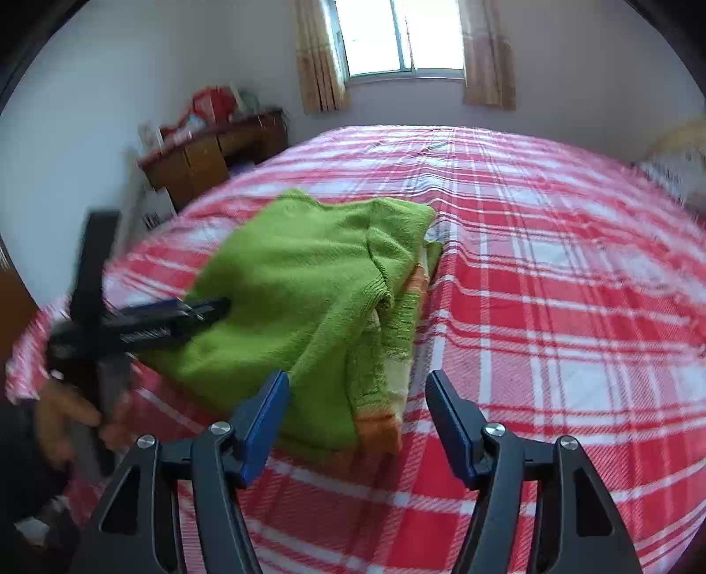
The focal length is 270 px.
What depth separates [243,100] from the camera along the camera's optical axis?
176.3 centimetres

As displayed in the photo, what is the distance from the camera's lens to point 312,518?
0.11 metres

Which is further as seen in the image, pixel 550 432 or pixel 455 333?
pixel 455 333

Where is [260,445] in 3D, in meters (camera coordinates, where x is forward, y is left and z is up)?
(0.075, 0.031, -0.045)

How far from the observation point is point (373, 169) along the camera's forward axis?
0.51 metres

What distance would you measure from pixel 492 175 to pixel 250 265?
1.519 ft

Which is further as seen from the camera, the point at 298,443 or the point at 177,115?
the point at 177,115

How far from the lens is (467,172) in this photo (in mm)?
446

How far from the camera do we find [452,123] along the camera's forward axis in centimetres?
160.0

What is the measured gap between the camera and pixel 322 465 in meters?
0.13

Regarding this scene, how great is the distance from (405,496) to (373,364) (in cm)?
7.2

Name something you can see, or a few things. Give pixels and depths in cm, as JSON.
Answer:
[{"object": "sweater", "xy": [300, 274], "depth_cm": 18.4}]

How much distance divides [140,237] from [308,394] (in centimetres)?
215.7

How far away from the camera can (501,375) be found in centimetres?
15.4

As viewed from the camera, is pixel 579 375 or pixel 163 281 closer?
pixel 579 375

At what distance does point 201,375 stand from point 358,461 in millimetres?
108

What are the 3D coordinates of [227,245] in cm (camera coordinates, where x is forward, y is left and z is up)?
(22.7, 11.8, 5.4)

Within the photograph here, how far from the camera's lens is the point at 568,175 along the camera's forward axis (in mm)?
443
